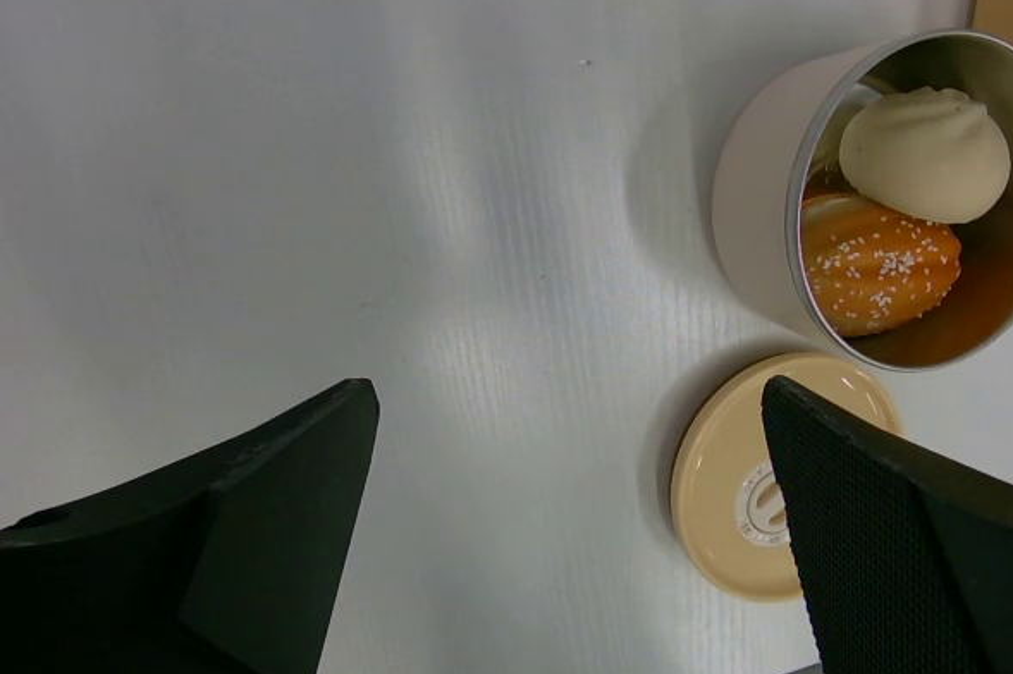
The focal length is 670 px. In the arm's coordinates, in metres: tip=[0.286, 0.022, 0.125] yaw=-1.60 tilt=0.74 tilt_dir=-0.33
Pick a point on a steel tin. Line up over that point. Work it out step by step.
Steel tin: pixel (757, 224)
Where the gripper would land: (491, 311)
Gap right in the image ≈ 0.089 m
Gap up in the image ≈ 0.033 m
Image right, in the arm's axes = (cos(yaw), sin(yaw)) = (cos(-1.60), sin(-1.60)) = (-0.029, -1.000)
Image up, in the arm's axes = (-sin(yaw), cos(yaw)) = (1.000, -0.029)
Move = gap right × image right + gap up × image up = 0.089 × (-0.029, -1.000) + 0.033 × (1.000, -0.029) = (0.030, -0.090) m
Goal = tip + move = (0.286, 0.022) + (0.030, -0.090) = (0.316, -0.068) m
Distance to move = √(0.030² + (-0.090)²) = 0.095 m
Lined up to begin with (within 0.02 m)? 0.095 ≥ 0.02, so no
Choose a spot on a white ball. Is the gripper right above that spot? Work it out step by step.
White ball: pixel (924, 153)
Where the gripper would land: (491, 311)
Gap right in the image ≈ 0.146 m
Gap up in the image ≈ 0.056 m
Image right, in the arm's axes = (cos(yaw), sin(yaw)) = (cos(-1.60), sin(-1.60)) = (-0.029, -1.000)
Image up, in the arm's axes = (-sin(yaw), cos(yaw)) = (1.000, -0.029)
Move = gap right × image right + gap up × image up = 0.146 × (-0.029, -1.000) + 0.056 × (1.000, -0.029) = (0.052, -0.148) m
Goal = tip + move = (0.286, 0.022) + (0.052, -0.148) = (0.338, -0.126) m
Distance to move = √(0.052² + (-0.148)²) = 0.157 m
Lined up (within 0.02 m)? 0.157 ≥ 0.02, so no
